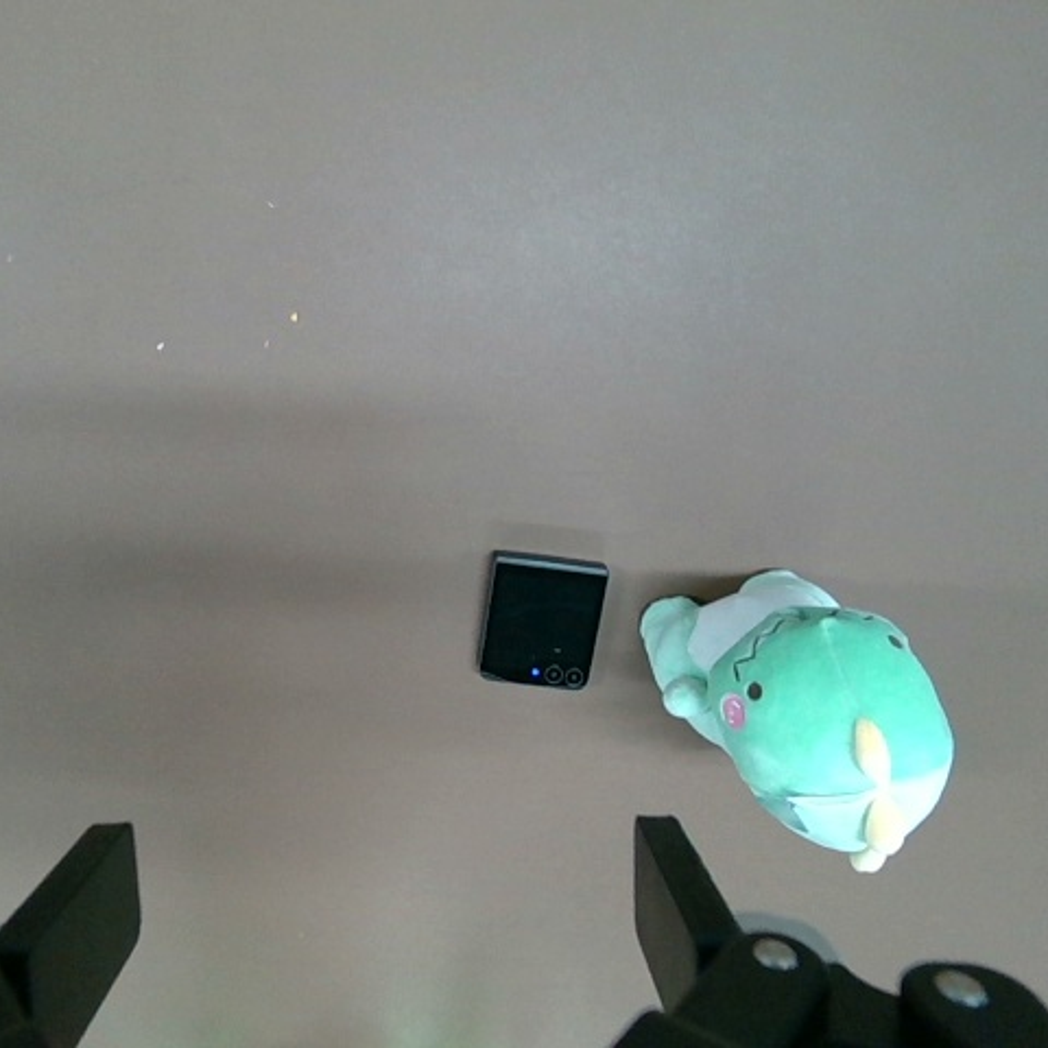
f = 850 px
open gripper how much for the green plush toy at column 822, row 730? A rough figure will do.

96 millimetres.

How far should the jaws open to grab the small black phone at column 542, row 621? A rough figure will do.

73 millimetres.

Need depth of the green plush toy at column 822, row 730 from the camera. A rough figure will do.

367 millimetres.

Measure the green plush toy at column 822, row 730 for me, longest side. A rough figure will do.

154 millimetres.

How much distance separates the camera from the small black phone at column 542, row 621? A rough figure will do.

529 millimetres.

